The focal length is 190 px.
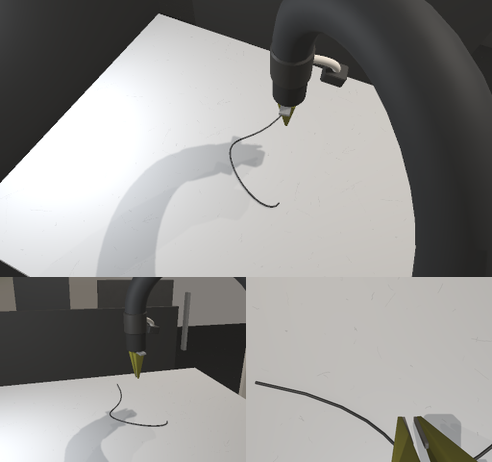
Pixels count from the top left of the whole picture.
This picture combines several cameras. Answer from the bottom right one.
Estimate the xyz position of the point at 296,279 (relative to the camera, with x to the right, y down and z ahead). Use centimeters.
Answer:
(-8.5, -10.5, 23.1)

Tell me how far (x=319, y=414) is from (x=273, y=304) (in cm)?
14.6

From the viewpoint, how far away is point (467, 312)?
8.66 inches

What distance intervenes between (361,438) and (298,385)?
4.15 inches

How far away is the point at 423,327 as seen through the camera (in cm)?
22.6

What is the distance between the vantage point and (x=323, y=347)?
239mm

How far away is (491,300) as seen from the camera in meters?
0.22

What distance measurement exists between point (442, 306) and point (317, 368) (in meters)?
0.17

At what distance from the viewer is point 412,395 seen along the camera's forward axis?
239mm

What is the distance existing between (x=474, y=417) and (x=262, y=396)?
27.2 centimetres

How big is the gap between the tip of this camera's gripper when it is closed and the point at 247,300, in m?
0.23

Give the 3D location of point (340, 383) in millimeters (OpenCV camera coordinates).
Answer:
(-36, 18, 244)

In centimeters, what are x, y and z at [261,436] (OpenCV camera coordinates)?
(-14.3, 8.8, 26.3)

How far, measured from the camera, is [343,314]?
0.23m

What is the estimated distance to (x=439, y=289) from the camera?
21.9cm

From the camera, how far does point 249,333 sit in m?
0.24

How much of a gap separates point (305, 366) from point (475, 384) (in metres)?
0.21

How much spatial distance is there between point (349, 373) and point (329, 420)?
67 millimetres

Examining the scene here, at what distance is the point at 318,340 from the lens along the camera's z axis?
23.9cm
